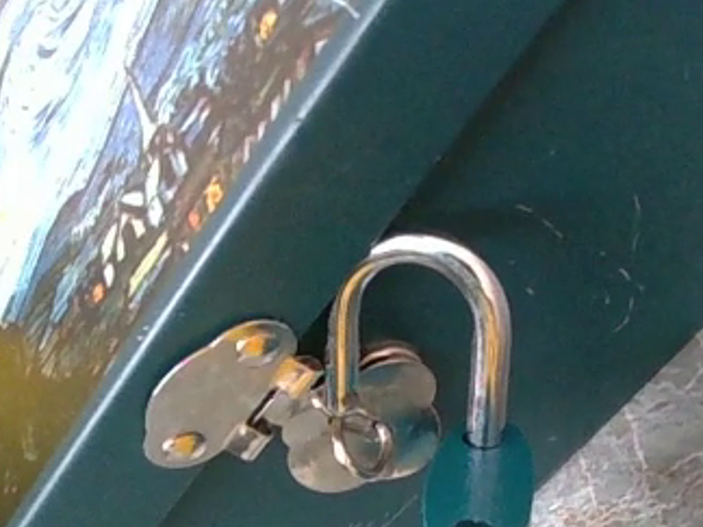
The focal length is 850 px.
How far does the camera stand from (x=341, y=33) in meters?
0.075

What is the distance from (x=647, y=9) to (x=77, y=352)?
72 mm

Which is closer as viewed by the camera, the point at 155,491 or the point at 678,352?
the point at 155,491

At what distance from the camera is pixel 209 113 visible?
0.091m

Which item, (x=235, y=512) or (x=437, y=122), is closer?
(x=437, y=122)

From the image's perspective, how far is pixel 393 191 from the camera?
0.086 m

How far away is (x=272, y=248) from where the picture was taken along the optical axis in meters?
0.085

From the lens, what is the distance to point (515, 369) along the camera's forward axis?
0.367 ft

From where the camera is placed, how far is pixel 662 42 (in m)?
0.087

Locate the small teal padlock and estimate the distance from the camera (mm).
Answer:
(476, 519), 83 mm

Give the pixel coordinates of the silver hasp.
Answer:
(222, 397)

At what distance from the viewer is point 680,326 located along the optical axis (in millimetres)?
118

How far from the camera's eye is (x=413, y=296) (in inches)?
3.88

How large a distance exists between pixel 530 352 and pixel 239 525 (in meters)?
0.046

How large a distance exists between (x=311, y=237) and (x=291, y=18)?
0.020 metres

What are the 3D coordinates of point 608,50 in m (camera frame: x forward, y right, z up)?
(0.085, 0.026, 0.021)

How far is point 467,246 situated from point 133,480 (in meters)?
0.047

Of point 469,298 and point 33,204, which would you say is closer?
point 469,298

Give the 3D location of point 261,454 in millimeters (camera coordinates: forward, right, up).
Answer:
(106, -11, -24)
